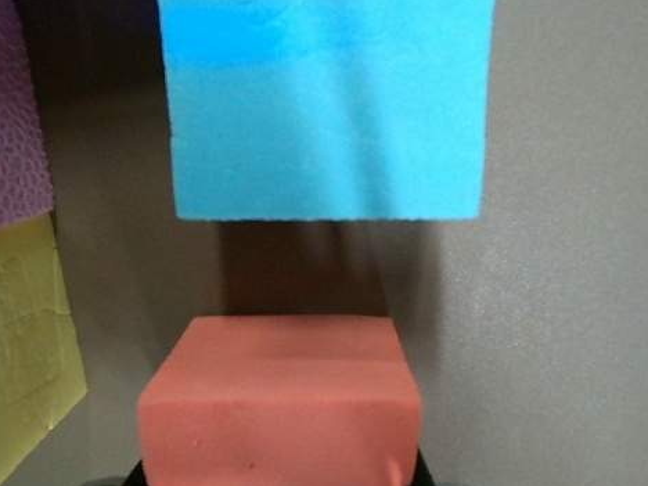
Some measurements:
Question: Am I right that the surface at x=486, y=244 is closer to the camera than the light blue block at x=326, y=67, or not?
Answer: no

